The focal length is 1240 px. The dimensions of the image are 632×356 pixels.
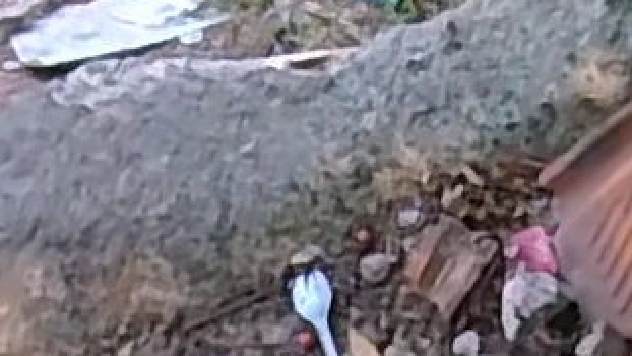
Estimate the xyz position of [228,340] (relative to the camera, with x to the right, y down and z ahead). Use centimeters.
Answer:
(-8.4, 15.6, 120.9)

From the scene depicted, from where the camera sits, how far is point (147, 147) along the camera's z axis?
4.206ft

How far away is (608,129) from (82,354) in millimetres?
548

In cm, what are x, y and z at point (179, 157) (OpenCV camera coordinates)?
(-13.9, -2.1, 127.3)

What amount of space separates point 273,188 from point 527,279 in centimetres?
26.9

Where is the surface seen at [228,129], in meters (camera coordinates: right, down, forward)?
(-0.091, -0.051, 1.296)

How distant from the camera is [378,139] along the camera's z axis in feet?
4.20

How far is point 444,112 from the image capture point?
1.28 m

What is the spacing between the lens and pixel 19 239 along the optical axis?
1.23 metres

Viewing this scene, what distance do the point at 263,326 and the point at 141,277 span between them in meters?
0.13

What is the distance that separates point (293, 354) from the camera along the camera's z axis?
1.19 meters

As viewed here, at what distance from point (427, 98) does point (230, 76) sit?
0.23 metres

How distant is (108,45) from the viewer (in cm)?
214.1

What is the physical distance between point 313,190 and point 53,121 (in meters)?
0.30

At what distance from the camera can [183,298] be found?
122.9 cm

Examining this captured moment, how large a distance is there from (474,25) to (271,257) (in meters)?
0.34

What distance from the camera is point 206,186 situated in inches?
49.49

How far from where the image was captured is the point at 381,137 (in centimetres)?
127.9
